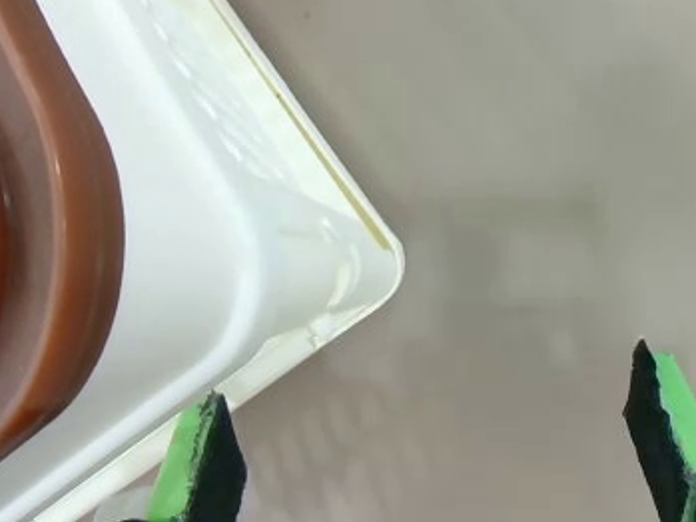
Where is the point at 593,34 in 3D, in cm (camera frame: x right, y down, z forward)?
(8.5, -7.8, 23.3)

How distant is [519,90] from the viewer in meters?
0.238

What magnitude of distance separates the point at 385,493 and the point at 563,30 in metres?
0.174

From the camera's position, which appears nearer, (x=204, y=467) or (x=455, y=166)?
(x=204, y=467)

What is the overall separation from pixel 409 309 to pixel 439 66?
0.279ft

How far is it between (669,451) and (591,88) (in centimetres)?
15.6

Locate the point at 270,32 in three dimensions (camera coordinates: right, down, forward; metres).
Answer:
(-0.030, -0.084, 0.258)

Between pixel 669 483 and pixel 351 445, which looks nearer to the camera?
pixel 669 483

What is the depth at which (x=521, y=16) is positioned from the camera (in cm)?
23.8

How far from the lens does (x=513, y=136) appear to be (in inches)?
9.41

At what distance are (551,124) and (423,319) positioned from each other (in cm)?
8.0

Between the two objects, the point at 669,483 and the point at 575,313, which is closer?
the point at 669,483

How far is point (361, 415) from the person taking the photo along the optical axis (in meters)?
0.249

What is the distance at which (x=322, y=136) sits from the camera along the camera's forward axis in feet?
0.829

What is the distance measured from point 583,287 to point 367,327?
0.245 feet

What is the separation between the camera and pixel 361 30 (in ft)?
0.825

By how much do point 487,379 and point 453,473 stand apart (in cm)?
3.5

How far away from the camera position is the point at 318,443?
0.252 m

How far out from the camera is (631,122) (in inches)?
9.06

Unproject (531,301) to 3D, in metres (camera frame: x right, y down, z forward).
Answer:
(0.061, 0.014, 0.238)

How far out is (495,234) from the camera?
240 mm
